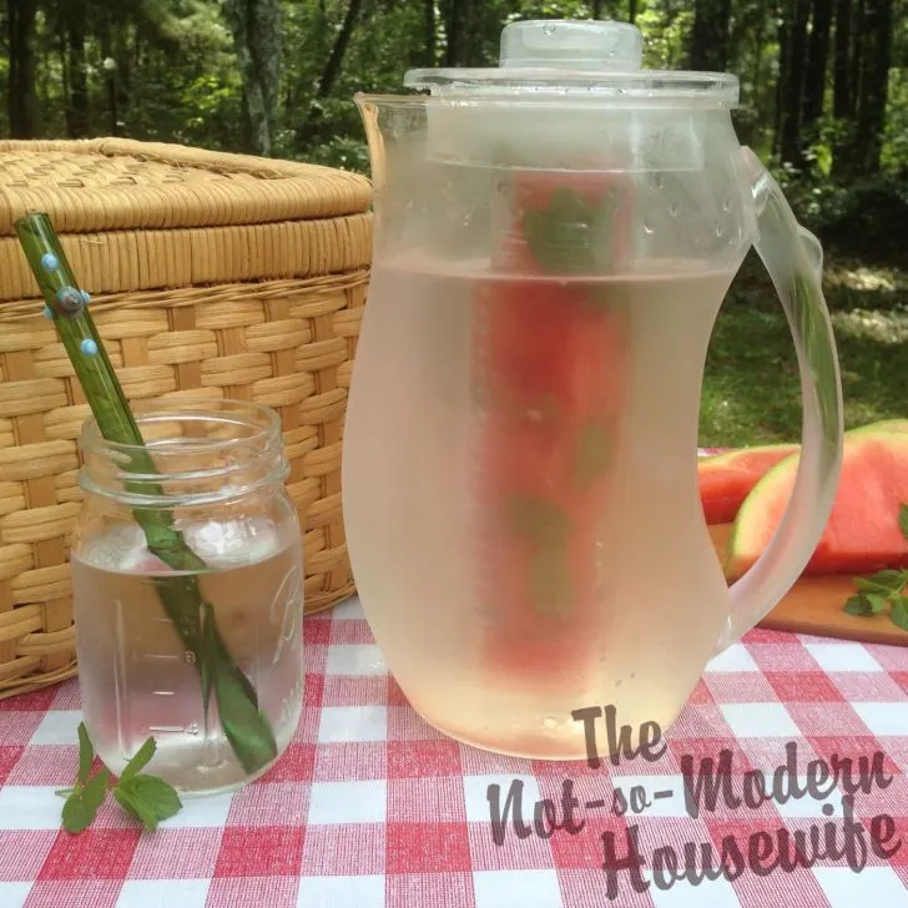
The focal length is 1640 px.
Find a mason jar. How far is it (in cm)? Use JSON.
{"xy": [190, 593], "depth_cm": 56.8}
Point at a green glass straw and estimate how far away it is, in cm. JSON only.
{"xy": [150, 520], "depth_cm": 57.1}
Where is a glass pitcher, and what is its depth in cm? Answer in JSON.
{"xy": [563, 386], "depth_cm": 55.1}
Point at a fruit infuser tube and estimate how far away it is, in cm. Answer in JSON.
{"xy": [549, 418], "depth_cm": 55.3}
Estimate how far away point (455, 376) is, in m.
0.56
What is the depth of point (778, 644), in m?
0.69
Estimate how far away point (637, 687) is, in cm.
58.4
